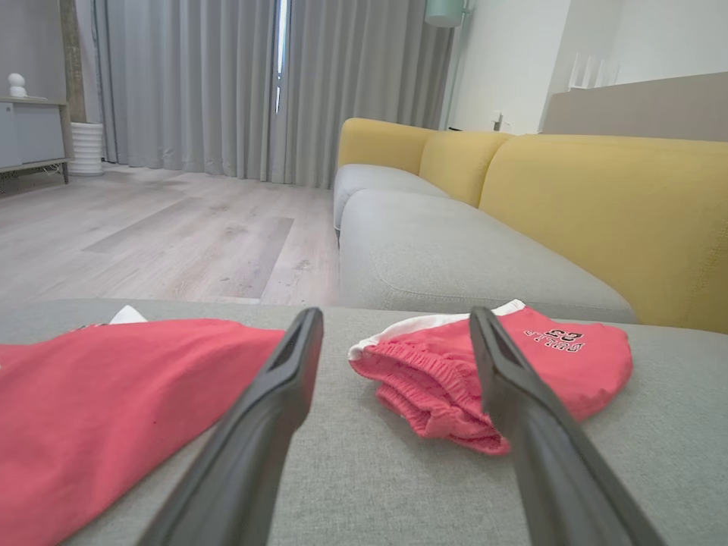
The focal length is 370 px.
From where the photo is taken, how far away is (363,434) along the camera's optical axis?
9.63 inches

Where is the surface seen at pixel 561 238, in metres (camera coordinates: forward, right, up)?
(1.034, 0.571, 0.101)

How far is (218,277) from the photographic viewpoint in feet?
4.538

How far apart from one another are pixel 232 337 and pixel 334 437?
95 mm

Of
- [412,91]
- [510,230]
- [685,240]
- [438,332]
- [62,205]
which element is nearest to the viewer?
[438,332]

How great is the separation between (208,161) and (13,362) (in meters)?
3.605

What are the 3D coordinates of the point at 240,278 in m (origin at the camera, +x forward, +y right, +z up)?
(1.404, -0.453, -0.022)

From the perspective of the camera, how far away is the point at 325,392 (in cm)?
28.4

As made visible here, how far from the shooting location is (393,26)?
3.211 m

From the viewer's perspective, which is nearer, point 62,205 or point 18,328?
point 18,328

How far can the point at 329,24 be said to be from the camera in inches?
124.93

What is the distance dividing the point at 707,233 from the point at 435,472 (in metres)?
0.745

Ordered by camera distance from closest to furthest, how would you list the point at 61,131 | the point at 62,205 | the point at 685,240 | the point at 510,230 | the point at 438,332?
the point at 438,332, the point at 685,240, the point at 510,230, the point at 62,205, the point at 61,131

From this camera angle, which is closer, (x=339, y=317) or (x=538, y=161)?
(x=339, y=317)

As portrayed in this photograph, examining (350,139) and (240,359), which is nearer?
(240,359)

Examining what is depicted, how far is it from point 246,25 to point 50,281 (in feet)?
9.257

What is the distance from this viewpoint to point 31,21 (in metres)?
2.421

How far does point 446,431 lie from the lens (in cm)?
22.1

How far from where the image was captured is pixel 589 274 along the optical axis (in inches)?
32.59

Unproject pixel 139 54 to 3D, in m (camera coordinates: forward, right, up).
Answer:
(3.141, -1.816, 1.767)

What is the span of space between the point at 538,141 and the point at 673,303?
830 mm

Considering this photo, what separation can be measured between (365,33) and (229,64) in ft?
3.838

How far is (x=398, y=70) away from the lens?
3.324 meters
